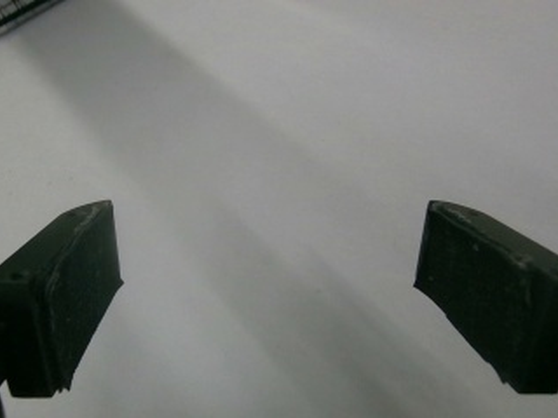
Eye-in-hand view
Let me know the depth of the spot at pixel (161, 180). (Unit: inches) It's 6.5 in away.
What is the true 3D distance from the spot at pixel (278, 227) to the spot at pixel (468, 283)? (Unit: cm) Straight line: 7.9 cm.
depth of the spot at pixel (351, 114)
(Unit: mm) Looks like 177 mm.
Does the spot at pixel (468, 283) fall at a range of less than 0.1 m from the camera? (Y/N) Y
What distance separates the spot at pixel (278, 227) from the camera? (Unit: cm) Maybe 15.1 cm.
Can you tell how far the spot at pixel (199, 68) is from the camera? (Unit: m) 0.199 m from the camera.
